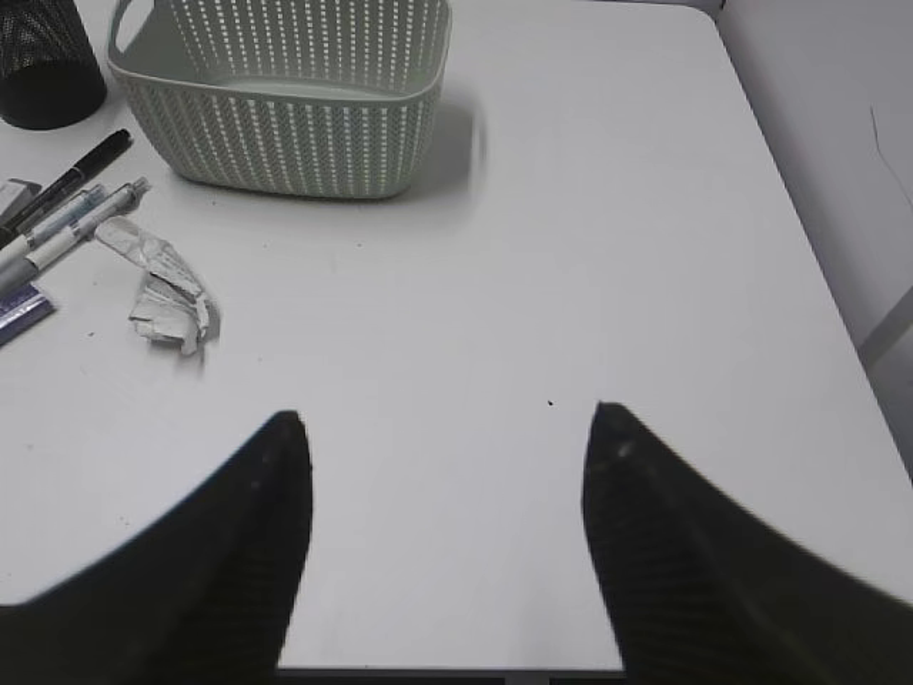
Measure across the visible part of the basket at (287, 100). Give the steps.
Real span ≈ 18.8 cm
Opposite edges: (126, 100), (438, 100)
Apparent span = 438 - 126 = 312 px
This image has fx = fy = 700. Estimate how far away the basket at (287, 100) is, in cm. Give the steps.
Distance = focal length × real span / apparent span = 700 × 18.8 / 312 = 42.2 cm
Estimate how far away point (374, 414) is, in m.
0.383
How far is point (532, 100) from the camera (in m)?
0.570
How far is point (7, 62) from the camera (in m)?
0.473
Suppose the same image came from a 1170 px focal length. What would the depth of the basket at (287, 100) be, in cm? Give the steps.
Distance = focal length × real span / apparent span = 1170 × 18.8 / 312 = 70.5 cm
